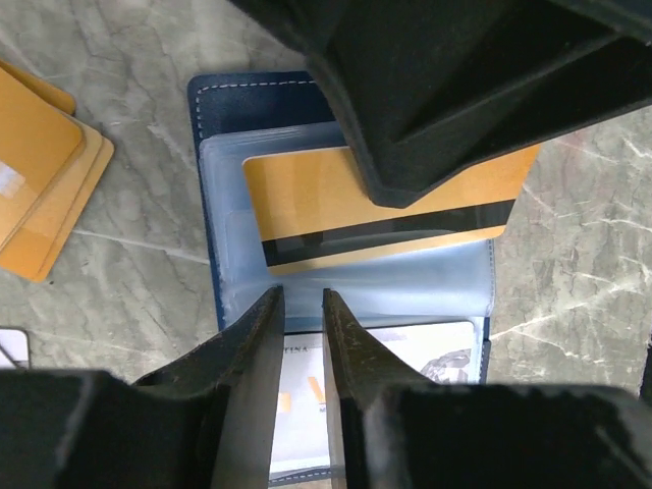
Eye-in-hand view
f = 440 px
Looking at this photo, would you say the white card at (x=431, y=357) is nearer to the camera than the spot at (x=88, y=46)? nope
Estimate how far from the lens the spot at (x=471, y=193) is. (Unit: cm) around 13.8cm
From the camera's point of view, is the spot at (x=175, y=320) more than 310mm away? nope
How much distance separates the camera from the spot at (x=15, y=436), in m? around 0.031m
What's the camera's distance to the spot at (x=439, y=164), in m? around 0.110m
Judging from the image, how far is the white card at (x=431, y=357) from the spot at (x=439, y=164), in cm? around 8.4cm
